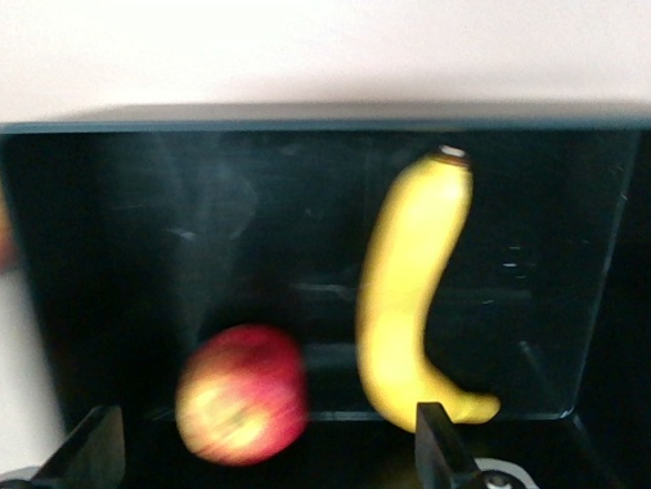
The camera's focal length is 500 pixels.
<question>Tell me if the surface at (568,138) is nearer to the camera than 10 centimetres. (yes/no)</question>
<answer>no</answer>
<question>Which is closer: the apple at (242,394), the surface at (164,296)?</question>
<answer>the apple at (242,394)</answer>
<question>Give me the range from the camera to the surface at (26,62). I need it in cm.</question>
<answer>26.0 centimetres</answer>
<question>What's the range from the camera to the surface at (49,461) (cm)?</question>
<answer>11.6 centimetres</answer>
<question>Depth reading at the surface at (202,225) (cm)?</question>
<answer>30.1 centimetres</answer>
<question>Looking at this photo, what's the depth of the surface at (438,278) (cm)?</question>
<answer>31.7 centimetres</answer>
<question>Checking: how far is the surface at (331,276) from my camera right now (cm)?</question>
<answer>31.6 centimetres</answer>
